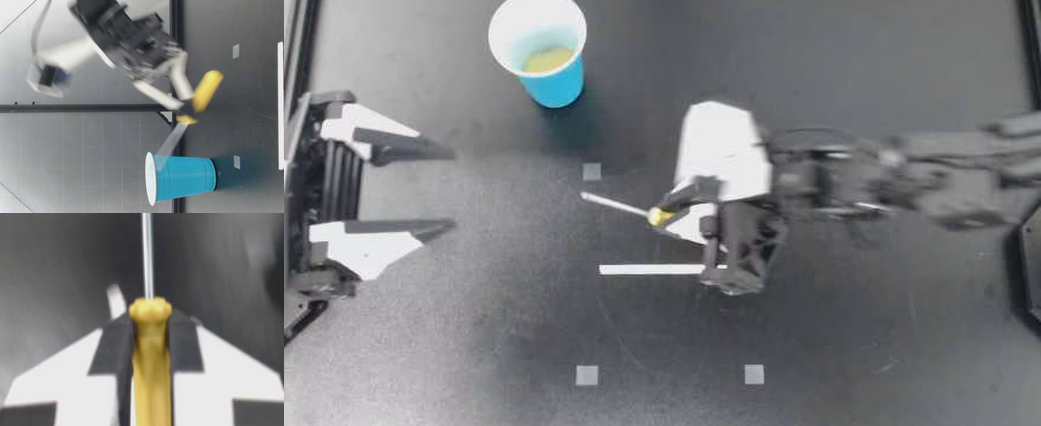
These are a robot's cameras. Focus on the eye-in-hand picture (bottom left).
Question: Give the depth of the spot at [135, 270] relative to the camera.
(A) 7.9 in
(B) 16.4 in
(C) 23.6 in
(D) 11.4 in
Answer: D

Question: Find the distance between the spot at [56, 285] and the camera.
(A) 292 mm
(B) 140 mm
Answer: A

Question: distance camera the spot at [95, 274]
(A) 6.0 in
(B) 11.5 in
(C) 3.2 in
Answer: B

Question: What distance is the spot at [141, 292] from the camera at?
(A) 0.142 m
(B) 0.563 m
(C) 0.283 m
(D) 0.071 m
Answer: C

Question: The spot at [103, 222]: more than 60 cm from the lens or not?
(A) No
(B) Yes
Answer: A

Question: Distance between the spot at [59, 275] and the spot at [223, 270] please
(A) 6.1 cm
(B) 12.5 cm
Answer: B

